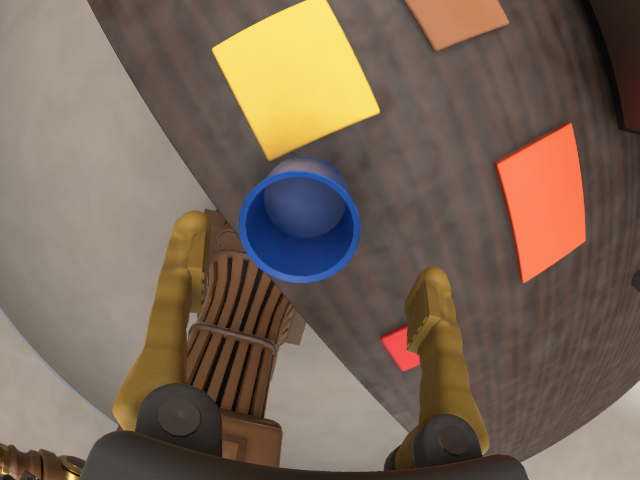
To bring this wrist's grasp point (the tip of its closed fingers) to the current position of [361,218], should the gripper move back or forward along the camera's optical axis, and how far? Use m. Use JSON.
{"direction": "forward", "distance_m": 0.091}

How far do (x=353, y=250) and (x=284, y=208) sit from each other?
0.077 metres

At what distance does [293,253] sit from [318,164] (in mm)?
66

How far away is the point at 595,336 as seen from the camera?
12.24 inches

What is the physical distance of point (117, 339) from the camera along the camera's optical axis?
4.717 ft

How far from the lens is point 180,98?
184 mm

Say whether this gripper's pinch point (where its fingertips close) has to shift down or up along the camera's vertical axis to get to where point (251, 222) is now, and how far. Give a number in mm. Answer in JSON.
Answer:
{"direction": "up", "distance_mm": 23}

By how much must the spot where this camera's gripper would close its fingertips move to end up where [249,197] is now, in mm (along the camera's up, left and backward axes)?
(35, 37, -20)

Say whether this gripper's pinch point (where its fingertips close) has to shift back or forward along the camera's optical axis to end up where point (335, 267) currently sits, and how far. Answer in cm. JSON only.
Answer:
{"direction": "forward", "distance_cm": 4.1}

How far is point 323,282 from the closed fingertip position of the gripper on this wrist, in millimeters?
122

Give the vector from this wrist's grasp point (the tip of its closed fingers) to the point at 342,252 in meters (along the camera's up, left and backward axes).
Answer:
(0.004, -0.016, -0.045)

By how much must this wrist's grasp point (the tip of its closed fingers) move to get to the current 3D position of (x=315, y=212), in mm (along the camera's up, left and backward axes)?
(33, 1, -87)

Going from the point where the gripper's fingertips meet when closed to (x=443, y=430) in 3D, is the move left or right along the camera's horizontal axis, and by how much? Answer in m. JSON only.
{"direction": "right", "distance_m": 0.033}

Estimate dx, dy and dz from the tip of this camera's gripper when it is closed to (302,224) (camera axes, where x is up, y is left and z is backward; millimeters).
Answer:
(24, 12, -91)

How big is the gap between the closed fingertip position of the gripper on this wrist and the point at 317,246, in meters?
0.079

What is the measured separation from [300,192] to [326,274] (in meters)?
0.071

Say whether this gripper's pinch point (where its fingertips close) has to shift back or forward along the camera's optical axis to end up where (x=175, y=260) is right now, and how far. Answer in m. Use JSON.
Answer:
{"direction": "back", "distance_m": 0.041}

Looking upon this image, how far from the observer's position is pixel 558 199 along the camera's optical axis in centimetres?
20.4

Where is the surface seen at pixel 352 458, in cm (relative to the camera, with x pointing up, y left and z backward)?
(-202.2, -30.1, -208.8)

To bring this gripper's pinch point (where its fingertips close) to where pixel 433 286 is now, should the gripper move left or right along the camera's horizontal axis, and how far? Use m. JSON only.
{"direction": "right", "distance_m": 0.054}
